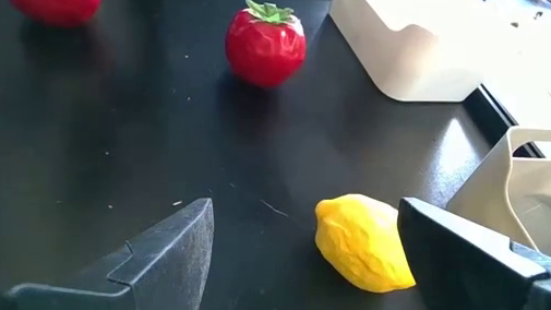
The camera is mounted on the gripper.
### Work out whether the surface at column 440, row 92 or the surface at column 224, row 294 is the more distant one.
surface at column 440, row 92

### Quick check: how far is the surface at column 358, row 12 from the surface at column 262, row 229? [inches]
10.7

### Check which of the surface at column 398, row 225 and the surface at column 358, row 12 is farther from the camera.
surface at column 358, row 12

